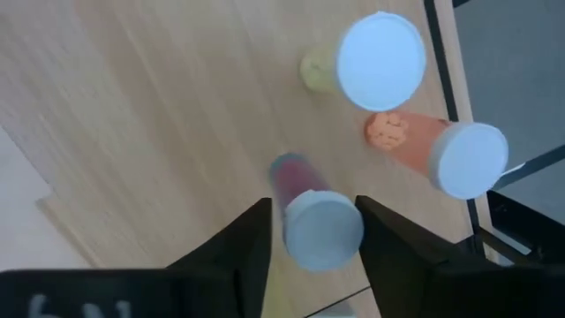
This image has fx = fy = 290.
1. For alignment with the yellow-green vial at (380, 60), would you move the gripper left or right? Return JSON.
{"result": "right"}
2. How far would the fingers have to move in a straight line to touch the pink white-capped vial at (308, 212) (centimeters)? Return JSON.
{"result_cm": 1.8}
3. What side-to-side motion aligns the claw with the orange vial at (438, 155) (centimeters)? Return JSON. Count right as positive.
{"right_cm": 4.0}
